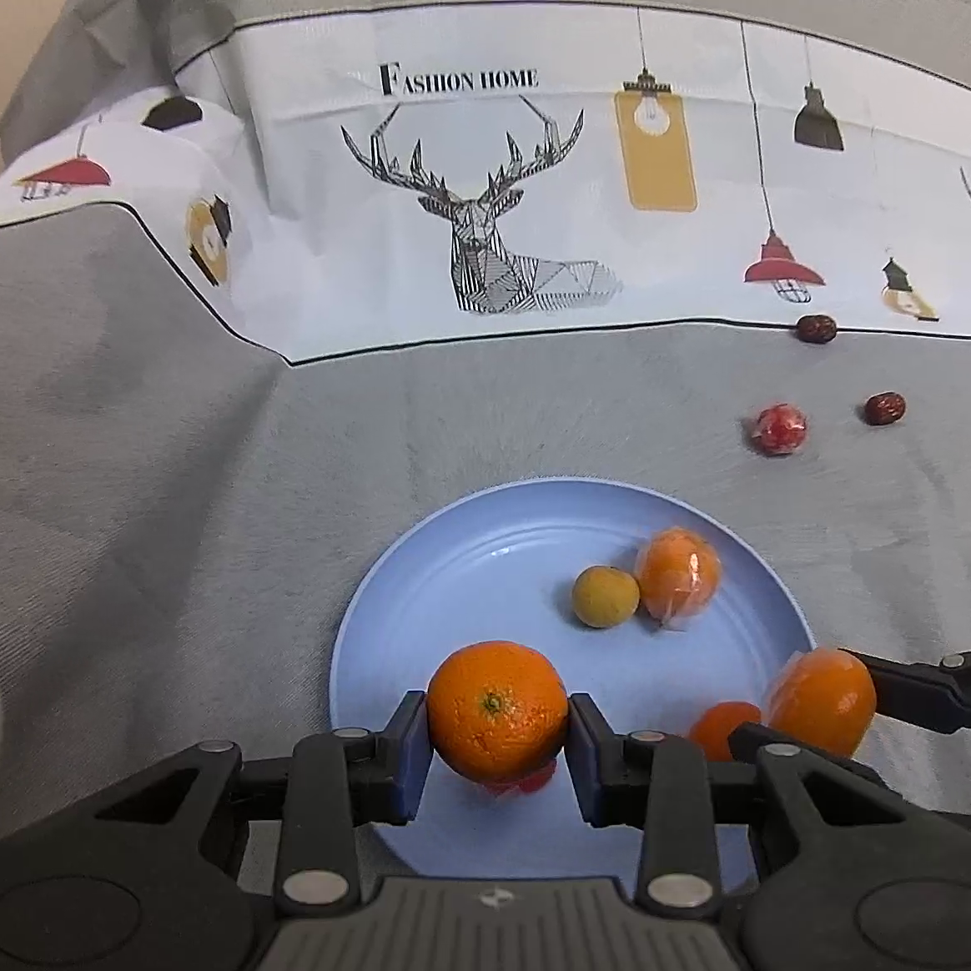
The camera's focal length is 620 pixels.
If this image were mirrored top-to-bottom, would the wrapped red fruit at (778, 428) then be to the right or left of the orange at (496, 720)?
[A] left [B] right
[B] right
Which sideways nudge to the orange at (496, 720) is the risky one with the wrapped red fruit at (778, 428) nearby, left or right from the camera's view?
[A] right [B] left
[A] right
If you cropped rows off the bottom of the photo one at a time, which of the wrapped red fruit at (778, 428) or the dull yellow round fruit at (605, 595) would disappear first?
[A] the wrapped red fruit [B] the dull yellow round fruit
[B] the dull yellow round fruit
If this photo were flipped upside down, would the wrapped red fruit at (778, 428) appear above the orange at (496, 720)?
[A] yes [B] no
[B] no
Is `depth(the wrapped red fruit at (778, 428)) - depth(the orange at (496, 720))` negative or positive?
[A] positive [B] negative
[A] positive
